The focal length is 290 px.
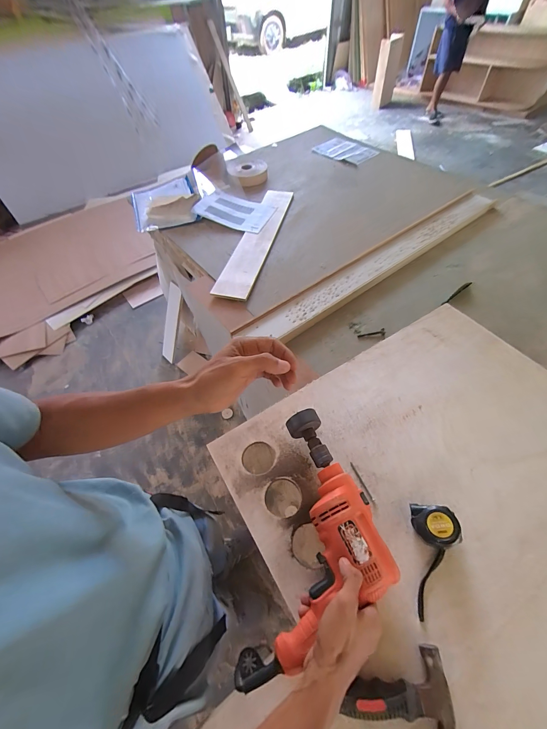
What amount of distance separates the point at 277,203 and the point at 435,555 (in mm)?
1231

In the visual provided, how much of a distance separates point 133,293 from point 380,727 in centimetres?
224.1

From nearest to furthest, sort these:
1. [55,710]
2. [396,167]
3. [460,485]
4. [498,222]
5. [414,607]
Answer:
[55,710] < [414,607] < [460,485] < [498,222] < [396,167]

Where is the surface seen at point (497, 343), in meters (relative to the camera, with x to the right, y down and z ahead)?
(0.522, -0.050, 0.684)

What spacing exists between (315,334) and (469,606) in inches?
23.79

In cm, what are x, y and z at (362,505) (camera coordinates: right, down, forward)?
(13.7, 21.6, 44.9)

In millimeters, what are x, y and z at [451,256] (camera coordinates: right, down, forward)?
(579, -351, 957)

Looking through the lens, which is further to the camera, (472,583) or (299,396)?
(299,396)

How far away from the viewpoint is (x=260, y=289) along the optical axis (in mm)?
920

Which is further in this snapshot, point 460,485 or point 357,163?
point 357,163

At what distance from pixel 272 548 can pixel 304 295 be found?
2.142ft

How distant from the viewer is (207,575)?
49.1 cm

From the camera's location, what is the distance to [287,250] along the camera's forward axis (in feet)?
3.421

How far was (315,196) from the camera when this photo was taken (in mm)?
1260

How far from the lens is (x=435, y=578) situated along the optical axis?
0.439 m

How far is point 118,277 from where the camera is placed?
2.063 meters

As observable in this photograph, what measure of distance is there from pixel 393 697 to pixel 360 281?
863 millimetres

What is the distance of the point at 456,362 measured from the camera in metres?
0.659

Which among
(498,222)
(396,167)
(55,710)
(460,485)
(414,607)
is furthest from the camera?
(396,167)

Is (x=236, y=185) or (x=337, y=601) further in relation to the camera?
(x=236, y=185)

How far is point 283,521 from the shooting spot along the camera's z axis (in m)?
0.500

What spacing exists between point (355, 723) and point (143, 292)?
2.166m

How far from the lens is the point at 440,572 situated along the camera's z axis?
0.444 metres
